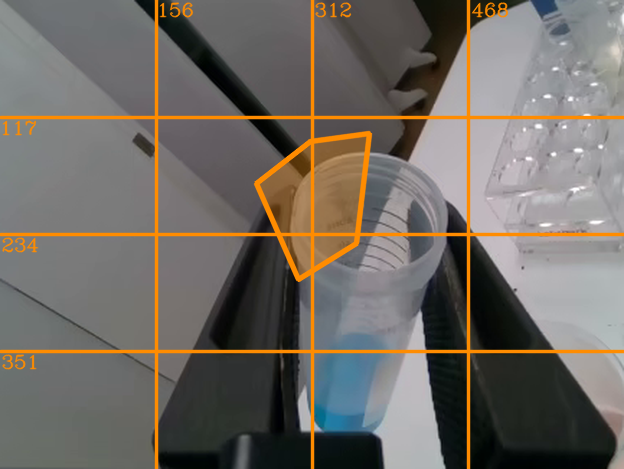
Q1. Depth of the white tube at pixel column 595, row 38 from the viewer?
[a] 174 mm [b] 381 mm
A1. [b] 381 mm

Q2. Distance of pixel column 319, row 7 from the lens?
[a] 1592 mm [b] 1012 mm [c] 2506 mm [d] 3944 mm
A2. [a] 1592 mm

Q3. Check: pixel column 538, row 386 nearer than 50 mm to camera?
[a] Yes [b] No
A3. [b] No

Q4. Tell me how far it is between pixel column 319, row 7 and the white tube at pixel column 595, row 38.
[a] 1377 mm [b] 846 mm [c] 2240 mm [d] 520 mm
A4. [a] 1377 mm

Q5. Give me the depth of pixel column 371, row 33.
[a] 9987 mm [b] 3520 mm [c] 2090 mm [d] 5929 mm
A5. [c] 2090 mm

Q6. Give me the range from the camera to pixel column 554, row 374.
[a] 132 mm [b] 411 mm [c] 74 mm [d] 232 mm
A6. [c] 74 mm

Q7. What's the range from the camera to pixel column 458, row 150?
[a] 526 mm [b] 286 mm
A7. [a] 526 mm

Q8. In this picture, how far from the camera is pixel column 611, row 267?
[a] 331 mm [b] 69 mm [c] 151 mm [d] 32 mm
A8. [a] 331 mm

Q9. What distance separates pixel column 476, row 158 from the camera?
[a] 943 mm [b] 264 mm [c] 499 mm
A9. [c] 499 mm

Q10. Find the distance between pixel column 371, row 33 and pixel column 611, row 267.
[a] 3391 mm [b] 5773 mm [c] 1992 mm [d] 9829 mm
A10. [c] 1992 mm

